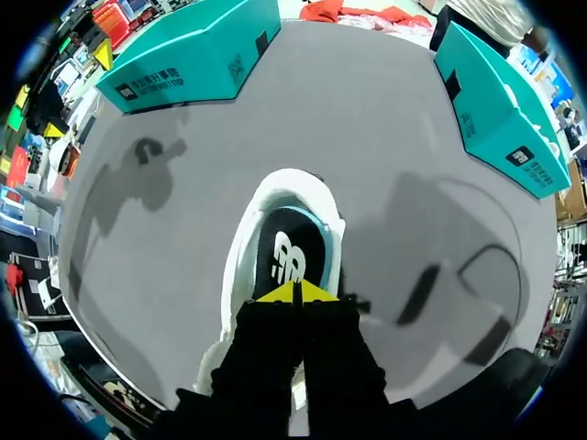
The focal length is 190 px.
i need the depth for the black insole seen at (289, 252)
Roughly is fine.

14 cm

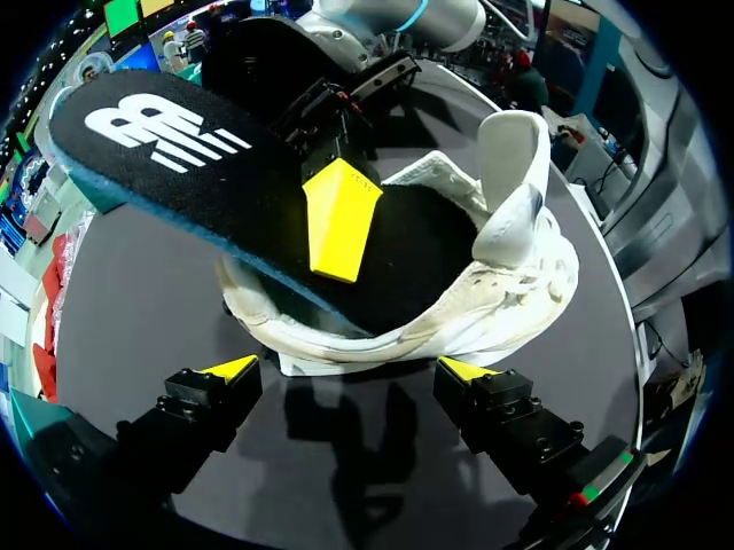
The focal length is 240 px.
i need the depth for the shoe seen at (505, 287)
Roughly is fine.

10 cm

